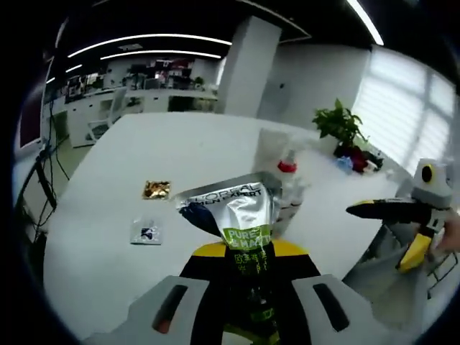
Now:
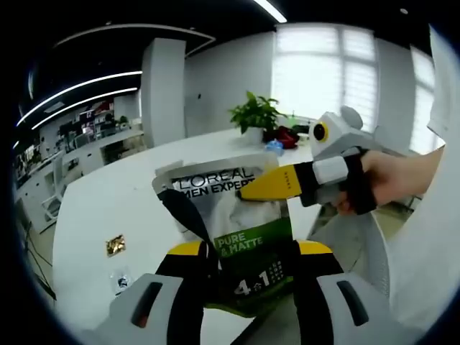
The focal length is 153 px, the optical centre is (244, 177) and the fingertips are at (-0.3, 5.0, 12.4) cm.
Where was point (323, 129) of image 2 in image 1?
[431, 173]
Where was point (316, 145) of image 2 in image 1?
[421, 185]
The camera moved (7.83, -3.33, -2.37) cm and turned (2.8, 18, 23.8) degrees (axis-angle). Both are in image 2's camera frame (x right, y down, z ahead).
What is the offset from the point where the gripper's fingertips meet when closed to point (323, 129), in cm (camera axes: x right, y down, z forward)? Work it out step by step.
Same point in image 1: (431, 173)
Lens distortion: too large to triangulate
Depth by eye ≈ 17.1 cm
Right of the camera ≈ 10.2 cm
Down from the camera ≈ -6.1 cm
Offset = (right, down, depth) − fingertips = (10.2, -6.1, 17.1) − (-0.3, 5.0, 12.4) = (10.5, -11.1, 4.7) cm
Between the fingers? no
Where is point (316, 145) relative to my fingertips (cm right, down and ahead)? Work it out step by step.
Same point in image 1: (421, 185)
Lens distortion: too large to triangulate
Depth by eye ≈ 18.8 cm
Right of the camera ≈ 9.8 cm
Down from the camera ≈ -4.3 cm
Offset = (right, down, depth) − fingertips = (9.8, -4.3, 18.8) − (-0.3, 5.0, 12.4) = (10.1, -9.3, 6.4) cm
Between the fingers? no
